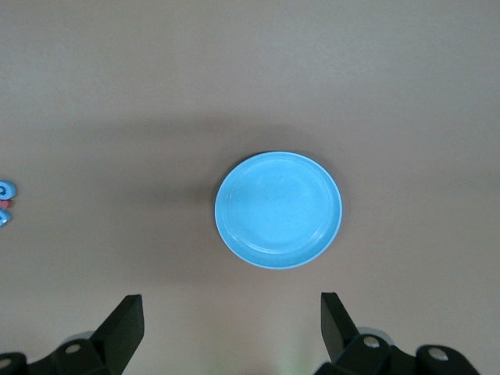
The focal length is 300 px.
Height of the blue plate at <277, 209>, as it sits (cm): 1.9
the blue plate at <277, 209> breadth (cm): 19.6
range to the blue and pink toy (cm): 49.1
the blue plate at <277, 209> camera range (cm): 48.8
